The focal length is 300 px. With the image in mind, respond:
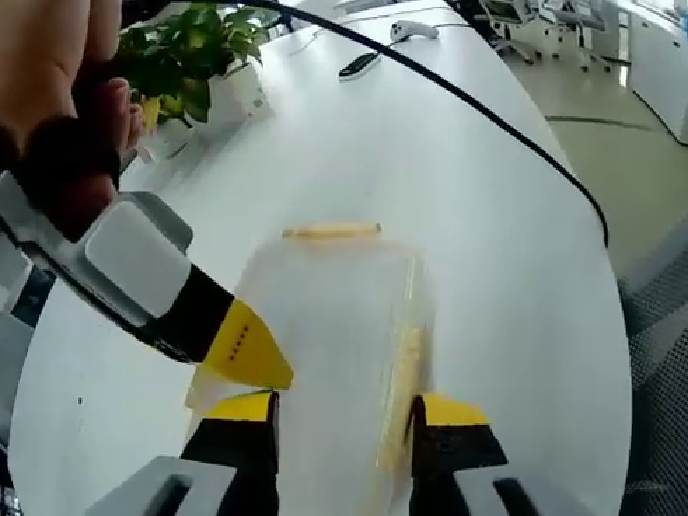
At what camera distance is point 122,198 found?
0.203ft

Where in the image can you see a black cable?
(496, 119)

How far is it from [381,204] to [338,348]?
0.14 meters

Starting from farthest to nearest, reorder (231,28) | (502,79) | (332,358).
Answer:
(231,28) → (502,79) → (332,358)

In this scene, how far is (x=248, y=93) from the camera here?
1.602 ft

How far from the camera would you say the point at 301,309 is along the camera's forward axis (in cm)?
23.9

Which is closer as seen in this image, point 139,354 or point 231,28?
point 139,354

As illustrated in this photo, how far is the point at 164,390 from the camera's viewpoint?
0.24 m

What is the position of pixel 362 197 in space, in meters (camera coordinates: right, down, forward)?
(0.018, -0.061, 0.292)

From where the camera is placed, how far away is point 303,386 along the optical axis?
19.9 cm

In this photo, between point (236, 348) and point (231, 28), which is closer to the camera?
point (236, 348)

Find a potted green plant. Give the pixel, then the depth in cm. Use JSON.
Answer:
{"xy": [189, 51], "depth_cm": 37.2}

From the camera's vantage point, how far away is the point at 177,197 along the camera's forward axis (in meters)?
0.47

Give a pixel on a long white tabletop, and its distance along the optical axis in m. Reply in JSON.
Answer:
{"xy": [463, 192], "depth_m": 0.251}

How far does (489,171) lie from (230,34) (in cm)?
51.1

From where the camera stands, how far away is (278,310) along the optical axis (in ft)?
0.81

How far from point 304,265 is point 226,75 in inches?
17.28

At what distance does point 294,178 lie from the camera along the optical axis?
351 mm

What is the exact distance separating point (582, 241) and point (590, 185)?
1.40m

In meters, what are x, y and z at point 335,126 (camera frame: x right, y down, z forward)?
(-0.013, -0.187, 0.397)
